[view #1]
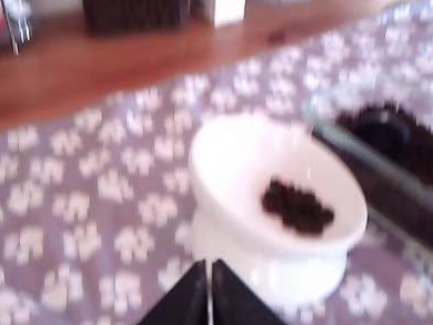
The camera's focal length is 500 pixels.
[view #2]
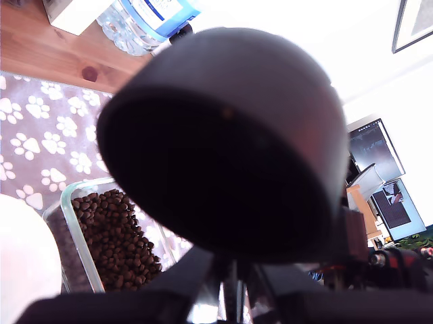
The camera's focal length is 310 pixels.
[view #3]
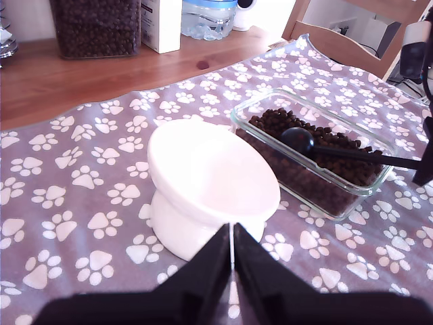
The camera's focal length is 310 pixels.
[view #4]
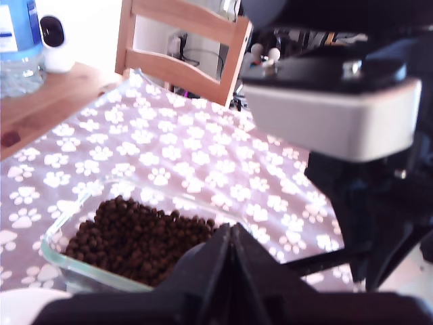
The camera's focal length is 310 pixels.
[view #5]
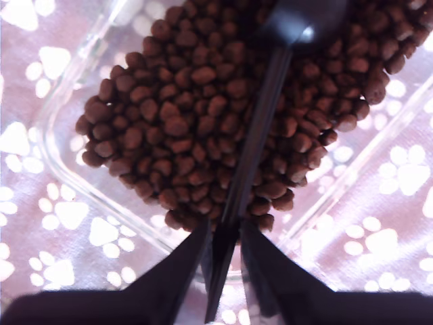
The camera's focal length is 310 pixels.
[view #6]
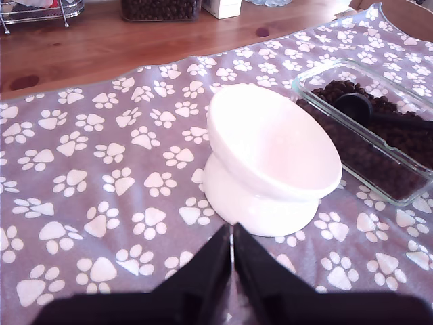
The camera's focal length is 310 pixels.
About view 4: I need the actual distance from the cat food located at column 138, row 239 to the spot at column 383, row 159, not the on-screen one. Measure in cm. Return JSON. {"answer_cm": 26}
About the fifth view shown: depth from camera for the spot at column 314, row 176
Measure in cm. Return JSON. {"answer_cm": 19}
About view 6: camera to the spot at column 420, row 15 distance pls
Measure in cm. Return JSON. {"answer_cm": 70}
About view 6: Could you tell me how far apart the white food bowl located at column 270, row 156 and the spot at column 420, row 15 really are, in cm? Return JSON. {"answer_cm": 66}
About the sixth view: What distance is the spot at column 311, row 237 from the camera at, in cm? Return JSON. {"answer_cm": 28}
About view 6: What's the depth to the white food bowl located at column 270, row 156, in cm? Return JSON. {"answer_cm": 30}
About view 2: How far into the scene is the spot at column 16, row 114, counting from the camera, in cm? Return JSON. {"answer_cm": 37}
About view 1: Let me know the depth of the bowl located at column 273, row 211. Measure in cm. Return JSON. {"answer_cm": 37}
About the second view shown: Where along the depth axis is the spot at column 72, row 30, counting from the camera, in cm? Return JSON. {"answer_cm": 51}
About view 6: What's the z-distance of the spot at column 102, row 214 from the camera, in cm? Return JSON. {"answer_cm": 27}
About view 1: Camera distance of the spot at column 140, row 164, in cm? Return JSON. {"answer_cm": 46}
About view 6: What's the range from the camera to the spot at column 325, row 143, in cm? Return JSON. {"answer_cm": 29}
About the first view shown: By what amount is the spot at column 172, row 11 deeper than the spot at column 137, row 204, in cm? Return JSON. {"answer_cm": 25}
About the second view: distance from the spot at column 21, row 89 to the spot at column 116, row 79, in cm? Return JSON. {"answer_cm": 20}
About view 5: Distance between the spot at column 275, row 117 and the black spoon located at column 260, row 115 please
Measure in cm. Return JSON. {"answer_cm": 2}
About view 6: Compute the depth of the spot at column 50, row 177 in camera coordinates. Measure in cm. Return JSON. {"answer_cm": 30}
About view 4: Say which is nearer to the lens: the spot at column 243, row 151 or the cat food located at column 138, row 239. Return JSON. {"answer": "cat food located at column 138, row 239"}
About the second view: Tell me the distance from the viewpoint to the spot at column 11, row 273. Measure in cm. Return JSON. {"answer_cm": 25}
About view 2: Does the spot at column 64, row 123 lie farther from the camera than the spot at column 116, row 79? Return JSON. {"answer": false}
